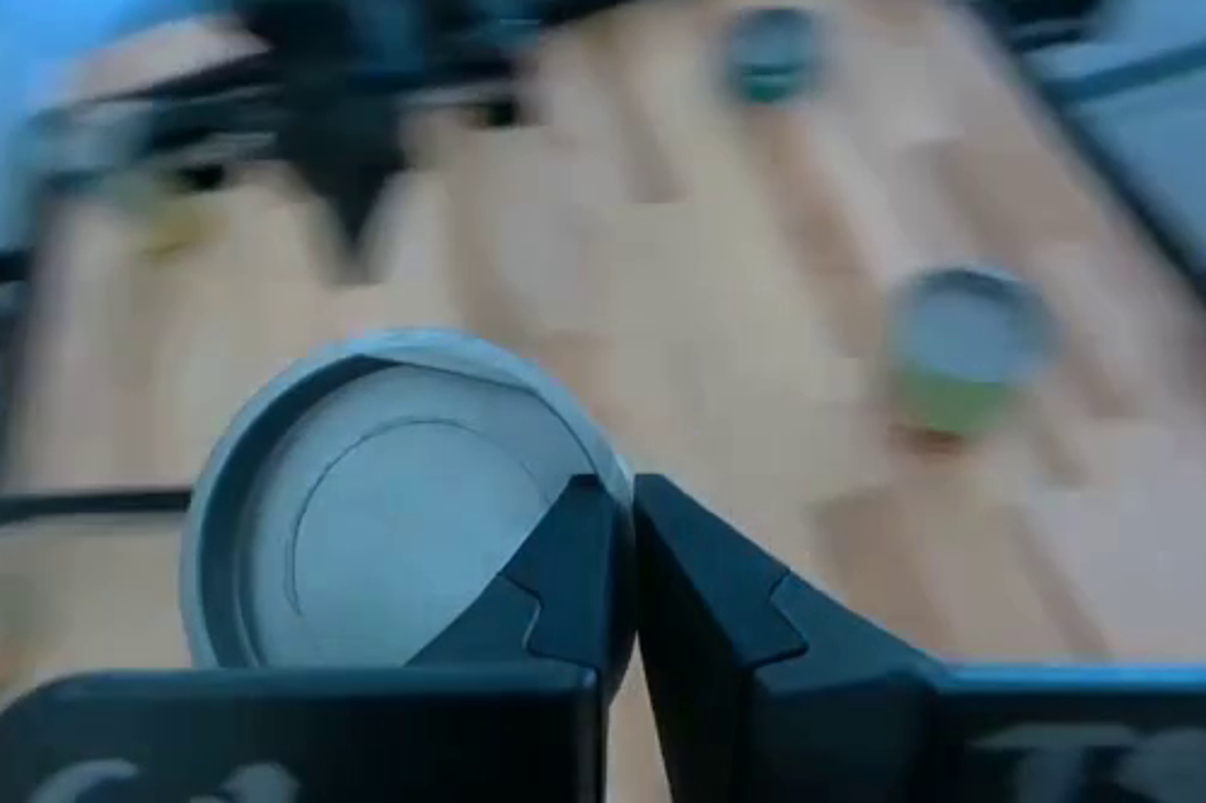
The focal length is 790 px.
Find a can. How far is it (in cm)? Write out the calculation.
Pixel: (397, 460)
Endpoints: (185, 620), (554, 380)
Size in pixels = sqrt((554 - 185)^2 + (620 - 380)^2) = 440 px
Actual size: about 6.6 cm
Depth = focal length * actual size / size in pixels = 790 * 6.6 / 440 = 11.8 cm
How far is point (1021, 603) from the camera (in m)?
0.36
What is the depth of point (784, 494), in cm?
40.8
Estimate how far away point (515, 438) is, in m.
0.12
